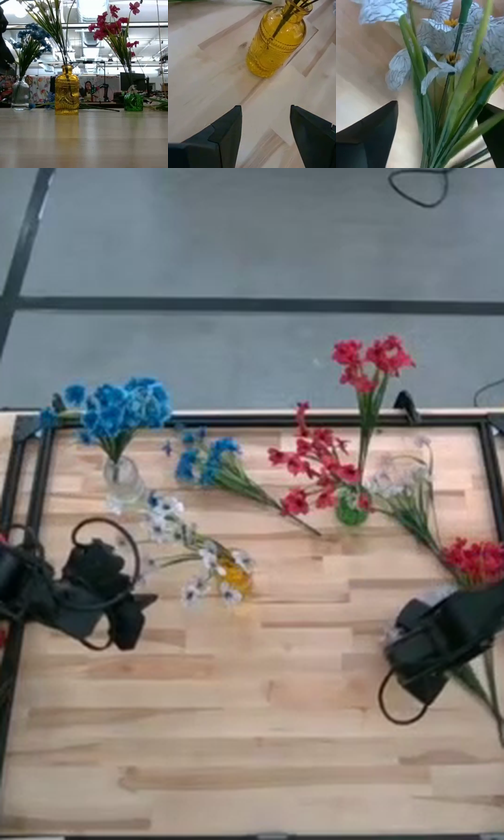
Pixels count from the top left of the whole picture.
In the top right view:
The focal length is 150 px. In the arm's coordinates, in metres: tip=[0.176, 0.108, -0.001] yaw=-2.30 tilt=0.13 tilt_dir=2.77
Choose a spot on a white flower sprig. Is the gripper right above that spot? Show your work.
White flower sprig: pixel (445, 61)
Spot straight below the gripper: (441, 108)
Offset right in the image ≈ 0.001 m
Offset up in the image ≈ 0.036 m
Image right, in the arm's axes = (cos(yaw), sin(yaw)) = (cos(-2.30), sin(-2.30)) = (-0.666, -0.746)
Image up, in the arm's axes = (-sin(yaw), cos(yaw)) = (0.746, -0.666)
Move = offset right × image right + offset up × image up = 0.001 × (-0.666, -0.746) + 0.036 × (0.746, -0.666) = (0.026, -0.025) m
Goal = tip + move = (0.176, 0.108) + (0.026, -0.025) = (0.202, 0.083) m
Distance to move = √(0.026² + (-0.025)²) = 0.036 m
Lined up (within 0.02 m)? 0.036 ≥ 0.02, so no
